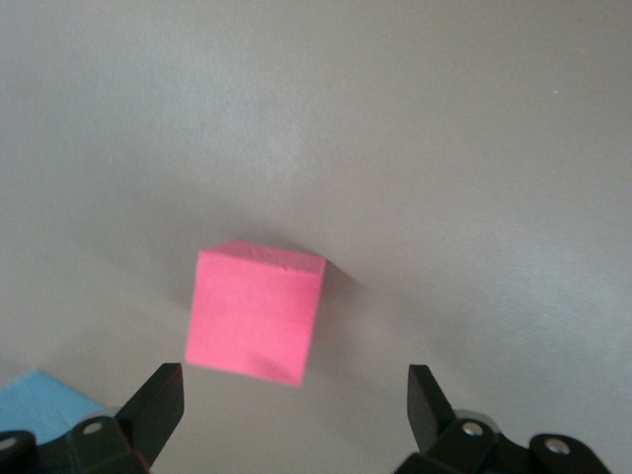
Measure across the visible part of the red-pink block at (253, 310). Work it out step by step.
True size: about 6.3 cm
Opposite edges: (193, 299), (314, 322)
Size in pixels = sqrt((314 - 193)^2 + (322 - 299)^2) = 123 px
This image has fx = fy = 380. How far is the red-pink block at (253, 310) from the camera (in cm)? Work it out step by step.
Depth = focal length * true size / size in pixels = 380 * 6.3 / 123 = 19.5 cm
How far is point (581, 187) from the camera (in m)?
0.23
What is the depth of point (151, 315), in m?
0.26
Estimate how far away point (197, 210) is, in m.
0.25
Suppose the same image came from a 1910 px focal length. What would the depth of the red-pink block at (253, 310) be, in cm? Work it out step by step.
Depth = focal length * true size / size in pixels = 1910 * 6.3 / 123 = 97.8 cm
